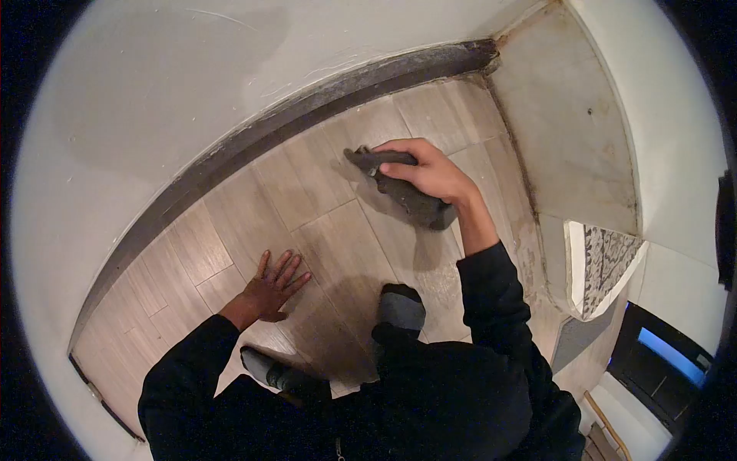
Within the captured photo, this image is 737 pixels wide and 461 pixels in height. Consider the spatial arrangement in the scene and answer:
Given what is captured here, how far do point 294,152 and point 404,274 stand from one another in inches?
13.16

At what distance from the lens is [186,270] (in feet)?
1.43

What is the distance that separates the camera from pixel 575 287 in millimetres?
451

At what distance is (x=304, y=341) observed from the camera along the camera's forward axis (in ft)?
1.61

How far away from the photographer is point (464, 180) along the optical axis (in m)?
0.29

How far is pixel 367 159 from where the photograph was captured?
0.33 metres

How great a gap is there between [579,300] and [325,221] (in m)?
0.73

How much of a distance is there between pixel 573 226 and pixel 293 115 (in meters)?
0.63

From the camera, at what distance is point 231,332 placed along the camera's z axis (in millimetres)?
297

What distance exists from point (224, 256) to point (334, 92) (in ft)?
1.30

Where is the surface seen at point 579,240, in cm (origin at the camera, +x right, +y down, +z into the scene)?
(51.5, 2.6, 41.8)

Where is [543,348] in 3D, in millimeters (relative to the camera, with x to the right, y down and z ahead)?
(640, 441, 627)

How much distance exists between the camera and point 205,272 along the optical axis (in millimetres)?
442

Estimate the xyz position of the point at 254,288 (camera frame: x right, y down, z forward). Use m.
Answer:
(-0.218, 0.108, 0.389)

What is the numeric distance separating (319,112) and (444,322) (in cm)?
52.3

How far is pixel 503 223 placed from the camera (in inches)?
19.72

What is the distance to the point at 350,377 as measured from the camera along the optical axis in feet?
1.55

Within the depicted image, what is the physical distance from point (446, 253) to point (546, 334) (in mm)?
574
